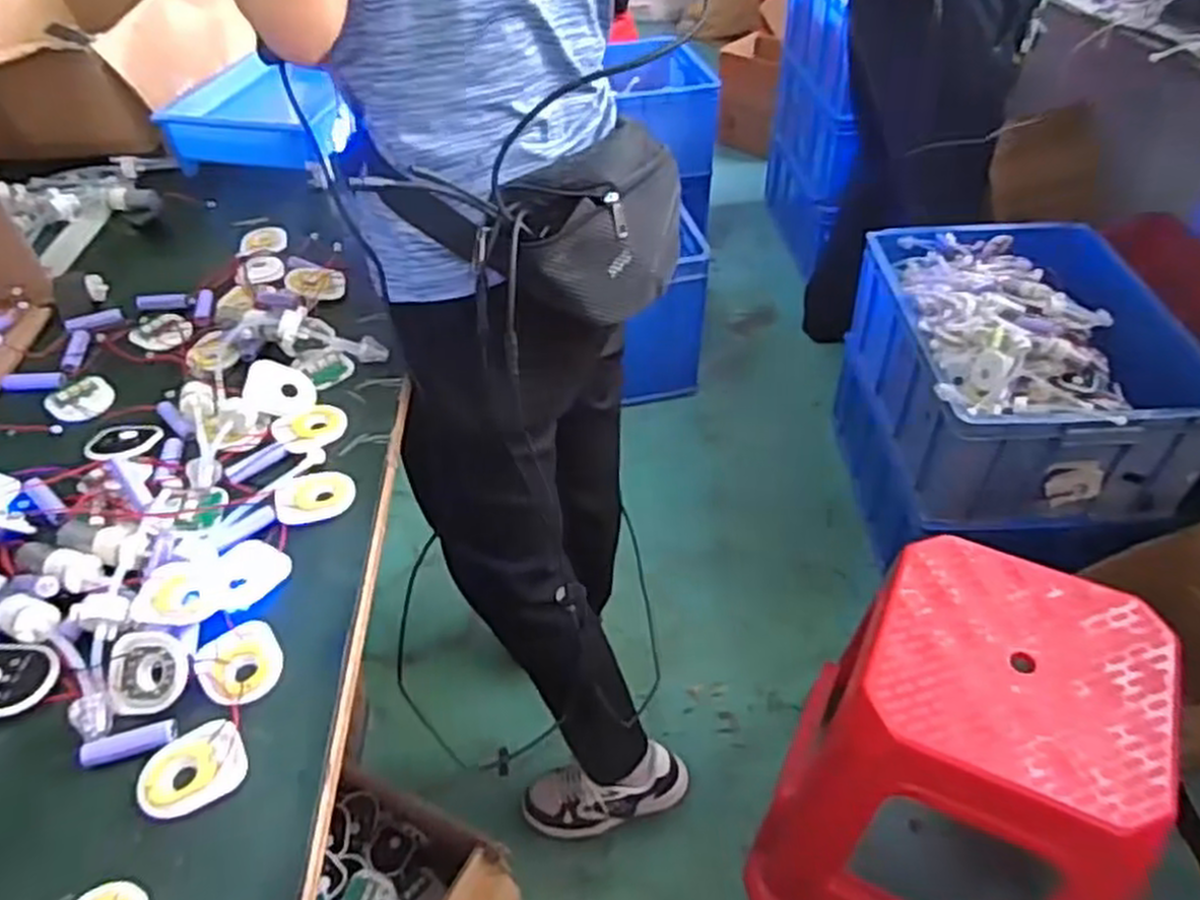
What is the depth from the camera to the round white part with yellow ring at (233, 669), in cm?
52.5
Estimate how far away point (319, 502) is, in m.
0.62
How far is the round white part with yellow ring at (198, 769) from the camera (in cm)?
47.7
